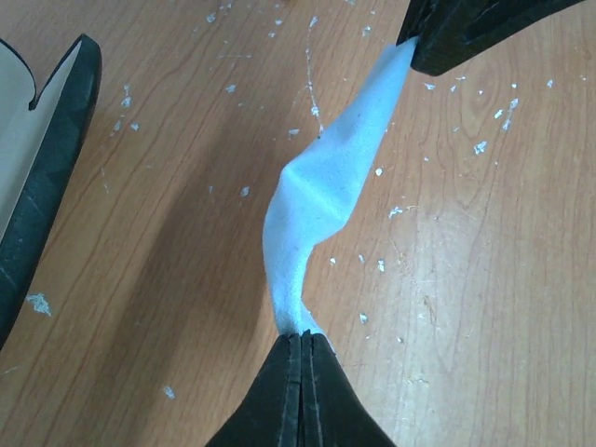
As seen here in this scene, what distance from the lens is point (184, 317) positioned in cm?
17.2

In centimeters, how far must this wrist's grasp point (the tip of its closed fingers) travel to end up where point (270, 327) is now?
8.5

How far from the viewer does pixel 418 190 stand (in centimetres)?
21.7

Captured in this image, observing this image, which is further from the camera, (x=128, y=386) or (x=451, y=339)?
(x=451, y=339)

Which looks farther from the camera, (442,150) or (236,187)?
(442,150)

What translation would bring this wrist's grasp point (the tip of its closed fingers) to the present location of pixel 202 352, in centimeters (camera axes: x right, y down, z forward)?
(-4.4, 2.4, 7.3)

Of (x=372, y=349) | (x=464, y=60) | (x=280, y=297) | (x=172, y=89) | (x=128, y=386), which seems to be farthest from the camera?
(x=172, y=89)

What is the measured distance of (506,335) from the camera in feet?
0.642

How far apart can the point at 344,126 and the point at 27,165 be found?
15.1cm

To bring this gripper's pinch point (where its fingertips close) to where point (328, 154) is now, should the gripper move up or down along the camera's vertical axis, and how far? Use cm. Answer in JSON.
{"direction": "up", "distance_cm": 5.7}

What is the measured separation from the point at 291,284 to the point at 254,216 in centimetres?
10.3

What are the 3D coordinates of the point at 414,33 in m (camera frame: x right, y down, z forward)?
(0.038, -0.061, 0.115)

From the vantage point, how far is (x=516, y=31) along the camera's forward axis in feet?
0.359

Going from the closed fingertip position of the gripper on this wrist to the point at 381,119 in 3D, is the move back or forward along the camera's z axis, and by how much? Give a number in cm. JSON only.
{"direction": "forward", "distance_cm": 2.6}

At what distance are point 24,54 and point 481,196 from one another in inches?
10.99

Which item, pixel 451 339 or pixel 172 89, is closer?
pixel 451 339

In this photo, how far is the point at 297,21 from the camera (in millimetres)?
245

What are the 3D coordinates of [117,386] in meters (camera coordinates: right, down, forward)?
(-0.078, 0.071, 0.158)

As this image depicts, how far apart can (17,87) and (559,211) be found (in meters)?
0.318

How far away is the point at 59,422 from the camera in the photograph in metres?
0.150

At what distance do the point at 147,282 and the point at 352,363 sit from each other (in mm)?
107

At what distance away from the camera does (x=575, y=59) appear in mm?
280

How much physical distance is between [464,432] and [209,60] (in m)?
0.248

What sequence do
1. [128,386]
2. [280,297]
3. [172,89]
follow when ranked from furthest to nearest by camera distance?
1. [172,89]
2. [128,386]
3. [280,297]

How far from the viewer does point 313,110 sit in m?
0.223

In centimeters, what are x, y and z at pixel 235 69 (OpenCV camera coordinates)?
(-3.7, -9.6, 22.4)

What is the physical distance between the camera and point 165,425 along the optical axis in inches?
6.15
